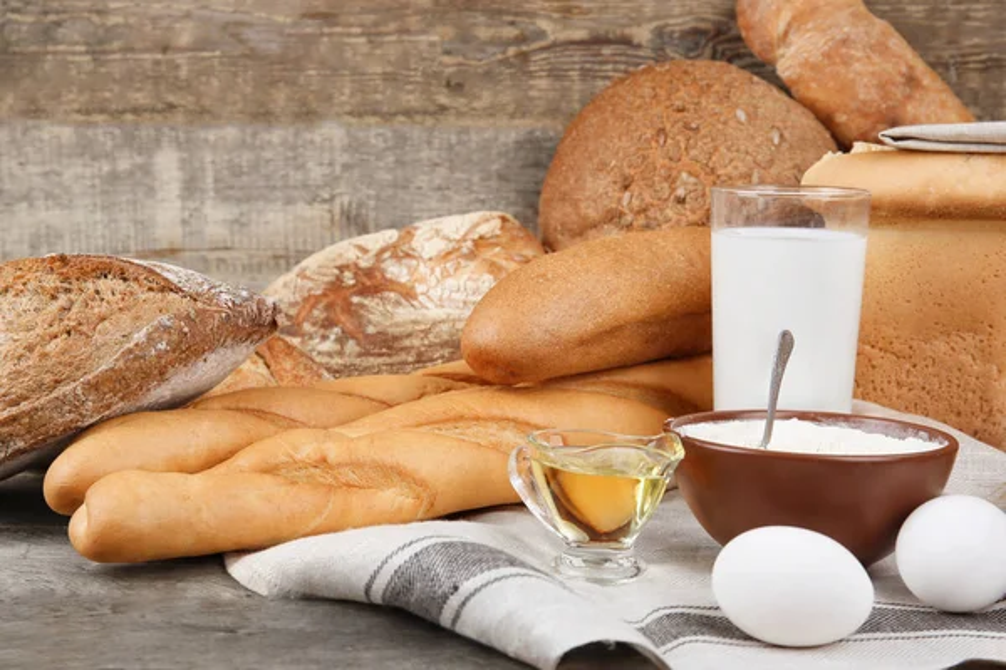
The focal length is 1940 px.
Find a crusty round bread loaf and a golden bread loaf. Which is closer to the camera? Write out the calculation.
Crusty round bread loaf: at (671, 151), depth ≈ 127.5 cm
Golden bread loaf: at (596, 309), depth ≈ 101.6 cm
Compare the depths: 101.6 < 127.5
Closer: golden bread loaf
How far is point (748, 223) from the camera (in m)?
1.003
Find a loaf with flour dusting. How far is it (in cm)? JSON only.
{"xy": [386, 298], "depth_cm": 124.1}
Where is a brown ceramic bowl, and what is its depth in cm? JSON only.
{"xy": [812, 484], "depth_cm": 85.9}
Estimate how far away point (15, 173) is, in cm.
136.4
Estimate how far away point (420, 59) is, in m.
1.385
